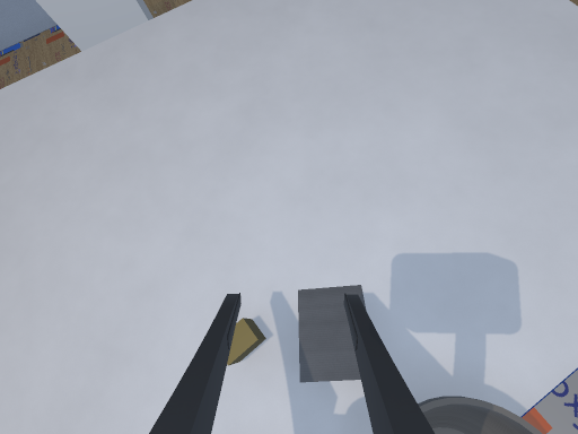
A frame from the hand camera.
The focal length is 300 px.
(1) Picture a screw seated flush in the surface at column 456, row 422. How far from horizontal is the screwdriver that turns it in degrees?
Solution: 46
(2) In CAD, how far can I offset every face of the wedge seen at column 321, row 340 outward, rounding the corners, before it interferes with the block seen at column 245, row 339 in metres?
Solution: 0.026
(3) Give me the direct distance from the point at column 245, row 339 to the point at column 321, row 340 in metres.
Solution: 0.051
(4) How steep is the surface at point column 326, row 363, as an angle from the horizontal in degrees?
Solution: 23
